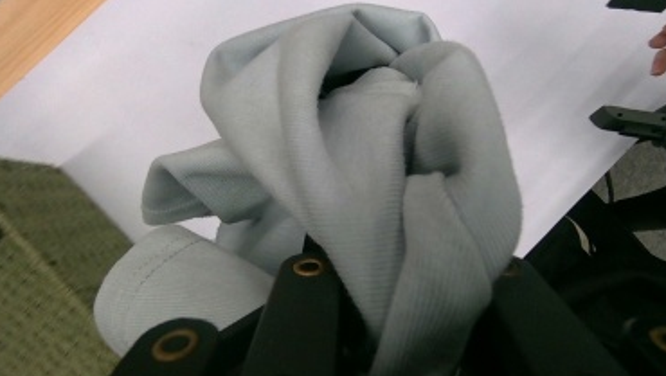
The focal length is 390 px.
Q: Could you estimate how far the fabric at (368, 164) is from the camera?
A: Around 7.7 centimetres.
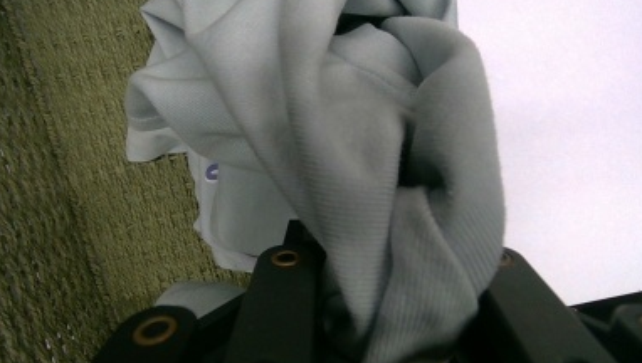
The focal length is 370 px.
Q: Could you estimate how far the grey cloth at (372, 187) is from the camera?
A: Around 7.0 centimetres.
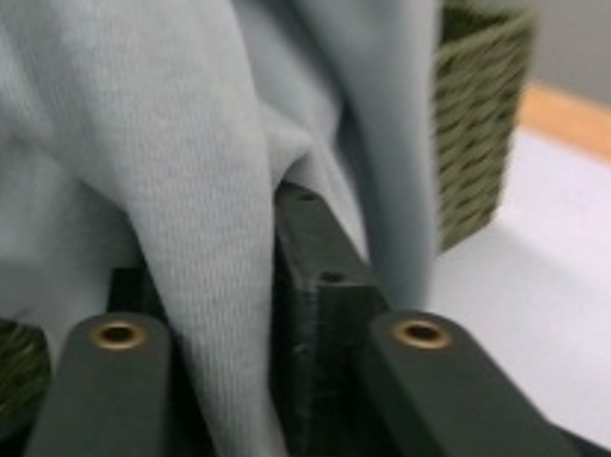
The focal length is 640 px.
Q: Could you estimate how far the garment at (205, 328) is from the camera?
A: Around 7.9 centimetres.
